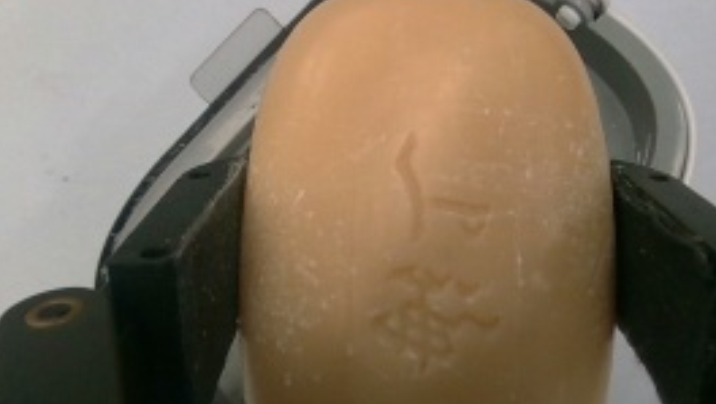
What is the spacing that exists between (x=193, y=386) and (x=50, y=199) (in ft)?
0.414

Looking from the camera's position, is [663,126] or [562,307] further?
[663,126]

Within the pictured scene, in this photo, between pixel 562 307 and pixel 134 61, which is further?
pixel 134 61

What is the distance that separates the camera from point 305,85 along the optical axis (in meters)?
0.086

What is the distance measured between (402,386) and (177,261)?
0.107ft

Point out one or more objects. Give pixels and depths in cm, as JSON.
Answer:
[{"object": "dish", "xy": [649, 104], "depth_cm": 11.7}, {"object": "soap", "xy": [427, 256], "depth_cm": 7.8}]

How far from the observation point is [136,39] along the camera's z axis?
0.599 ft

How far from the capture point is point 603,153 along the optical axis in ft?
0.301

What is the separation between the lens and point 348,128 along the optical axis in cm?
8.2

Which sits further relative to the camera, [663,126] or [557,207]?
[663,126]

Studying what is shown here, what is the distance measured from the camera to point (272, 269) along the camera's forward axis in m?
0.083

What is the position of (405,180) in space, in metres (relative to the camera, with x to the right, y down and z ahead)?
(0.006, -0.003, 0.079)

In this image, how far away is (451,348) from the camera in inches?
2.99

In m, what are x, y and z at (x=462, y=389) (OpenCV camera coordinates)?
(0.014, 0.024, 0.076)

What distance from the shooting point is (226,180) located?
0.091 metres

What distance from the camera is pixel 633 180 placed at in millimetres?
93

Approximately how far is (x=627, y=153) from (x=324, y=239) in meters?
0.080

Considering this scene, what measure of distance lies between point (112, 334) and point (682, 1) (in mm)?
179
